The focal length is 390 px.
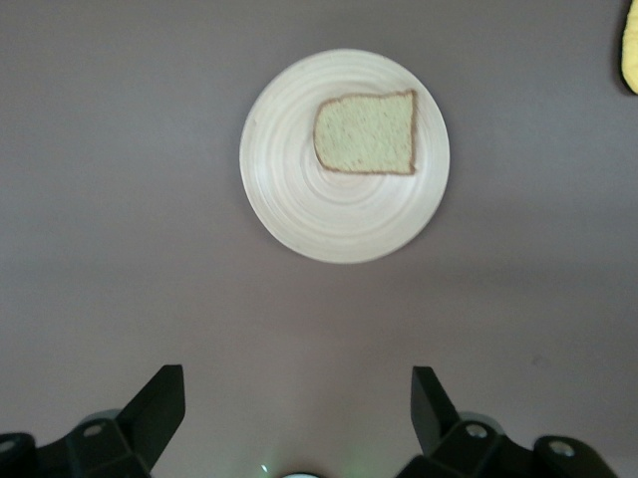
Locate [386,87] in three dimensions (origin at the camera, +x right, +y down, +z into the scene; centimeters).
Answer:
(9.0, -22.0, 54.2)

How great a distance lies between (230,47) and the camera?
1.893 feet

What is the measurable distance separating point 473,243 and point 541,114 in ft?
0.697

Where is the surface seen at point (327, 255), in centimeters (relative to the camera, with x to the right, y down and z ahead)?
(0.8, 1.8, 59.2)

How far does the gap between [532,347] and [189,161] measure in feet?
2.078

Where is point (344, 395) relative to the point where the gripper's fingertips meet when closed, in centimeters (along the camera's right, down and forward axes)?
(4.9, 20.4, 50.9)

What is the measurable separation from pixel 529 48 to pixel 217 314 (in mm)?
631

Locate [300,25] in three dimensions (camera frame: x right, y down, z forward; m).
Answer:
(-0.032, -0.322, 0.566)

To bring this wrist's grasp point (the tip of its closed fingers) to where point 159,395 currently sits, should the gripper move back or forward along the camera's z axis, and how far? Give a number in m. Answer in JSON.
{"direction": "back", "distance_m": 0.036}

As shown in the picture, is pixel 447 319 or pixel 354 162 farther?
pixel 447 319

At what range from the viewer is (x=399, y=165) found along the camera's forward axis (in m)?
0.554

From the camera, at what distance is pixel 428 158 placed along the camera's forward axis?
0.552 meters

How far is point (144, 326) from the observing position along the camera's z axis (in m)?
0.676

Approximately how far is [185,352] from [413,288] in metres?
0.410

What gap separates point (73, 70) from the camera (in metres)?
0.598

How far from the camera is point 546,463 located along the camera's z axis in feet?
0.299

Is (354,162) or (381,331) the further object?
(381,331)

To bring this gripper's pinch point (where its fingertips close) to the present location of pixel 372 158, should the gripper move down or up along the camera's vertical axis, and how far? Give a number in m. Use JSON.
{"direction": "up", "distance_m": 0.185}

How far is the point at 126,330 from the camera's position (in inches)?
26.80

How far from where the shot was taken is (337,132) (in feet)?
1.834

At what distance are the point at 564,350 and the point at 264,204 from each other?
540mm

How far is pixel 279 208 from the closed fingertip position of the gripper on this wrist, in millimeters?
450

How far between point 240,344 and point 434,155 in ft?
1.447

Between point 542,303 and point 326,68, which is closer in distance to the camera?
point 326,68

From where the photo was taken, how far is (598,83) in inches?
21.50
